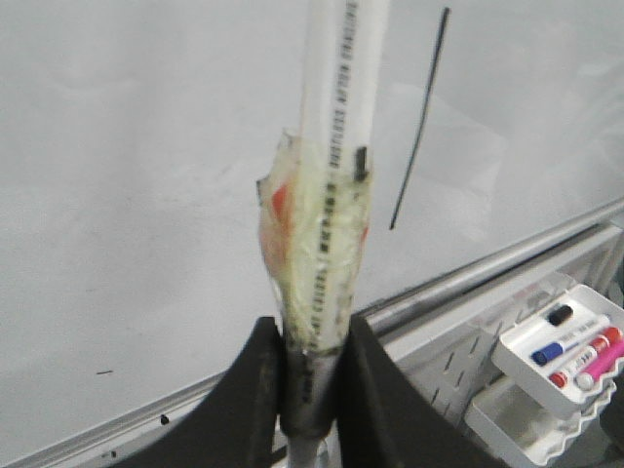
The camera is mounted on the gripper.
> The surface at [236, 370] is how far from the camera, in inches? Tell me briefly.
3.4 inches, roughly.
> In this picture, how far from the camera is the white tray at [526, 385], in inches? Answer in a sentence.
I'd estimate 17.5 inches.
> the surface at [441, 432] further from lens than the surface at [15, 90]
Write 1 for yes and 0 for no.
0
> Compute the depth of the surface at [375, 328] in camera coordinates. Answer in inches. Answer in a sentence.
It's 10.1 inches away.
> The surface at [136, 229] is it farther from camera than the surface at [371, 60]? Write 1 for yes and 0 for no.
1
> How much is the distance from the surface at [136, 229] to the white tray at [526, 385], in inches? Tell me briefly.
Somewhere around 16.7 inches.
